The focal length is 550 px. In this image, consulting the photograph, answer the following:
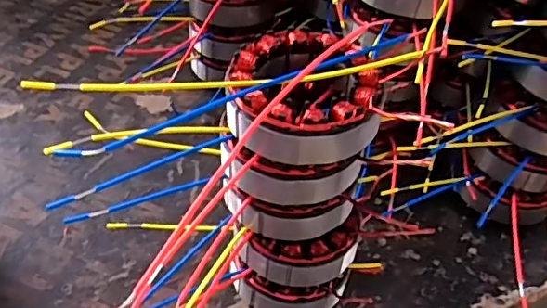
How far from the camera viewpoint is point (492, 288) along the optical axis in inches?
17.24

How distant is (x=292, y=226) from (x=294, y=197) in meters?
0.036

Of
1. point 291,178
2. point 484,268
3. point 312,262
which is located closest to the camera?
point 291,178

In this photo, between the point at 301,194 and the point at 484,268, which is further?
the point at 484,268

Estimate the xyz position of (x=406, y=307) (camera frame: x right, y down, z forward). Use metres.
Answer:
(0.100, 0.116, 0.417)

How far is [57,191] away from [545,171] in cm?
39.9

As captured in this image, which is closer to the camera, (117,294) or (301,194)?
(301,194)

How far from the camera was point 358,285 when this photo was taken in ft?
1.417

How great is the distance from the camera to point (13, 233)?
43.2 centimetres

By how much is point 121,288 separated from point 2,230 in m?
0.111

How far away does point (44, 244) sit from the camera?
42.8cm

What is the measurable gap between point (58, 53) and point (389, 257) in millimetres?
414

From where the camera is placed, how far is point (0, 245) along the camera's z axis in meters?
0.423

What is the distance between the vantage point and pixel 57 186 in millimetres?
469

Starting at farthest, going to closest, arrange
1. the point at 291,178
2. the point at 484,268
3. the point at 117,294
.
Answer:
the point at 484,268 → the point at 117,294 → the point at 291,178

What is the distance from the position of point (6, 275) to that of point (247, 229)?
0.617 feet

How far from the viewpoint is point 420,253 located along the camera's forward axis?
0.458m

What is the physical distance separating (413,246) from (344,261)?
110mm

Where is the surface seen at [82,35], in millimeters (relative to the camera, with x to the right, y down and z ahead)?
(-219, -136, 635)

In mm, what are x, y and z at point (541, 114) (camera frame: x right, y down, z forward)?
(203, -30, 420)

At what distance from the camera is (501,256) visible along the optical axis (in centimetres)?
46.2

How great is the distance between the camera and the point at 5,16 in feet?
2.114
